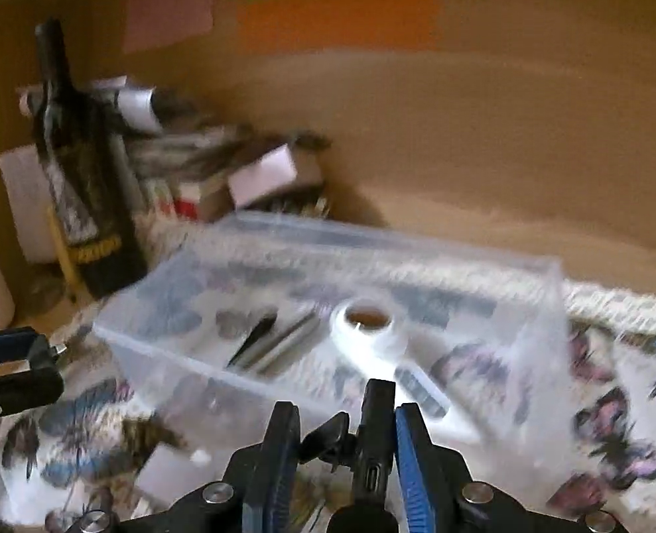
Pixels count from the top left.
At what distance from the camera does the spot at pixel 358,123 appear? (Unit: millimeters) Return JSON. Answer: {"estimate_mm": 395}
Give me the depth of the spot at pixel 54,106. (Unit: millimeters) Return JSON. Answer: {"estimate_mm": 294}
does the camera sit more than 300 mm from the spot at pixel 24,205
Return JSON. Answer: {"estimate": true}
What is the Euclidean distance between the spot at pixel 237,56 and the spot at pixel 148,89? (Unit: millimeters) Return JSON. Answer: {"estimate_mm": 118}
Checking: how far is the spot at pixel 73,225 from my camera right now? (Unit: millimeters) Return JSON. Answer: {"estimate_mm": 334}
As seen in the photo, which lies farther from the camera: the spot at pixel 148,89 or the spot at pixel 237,56? Return JSON. Answer: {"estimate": "spot at pixel 237,56"}
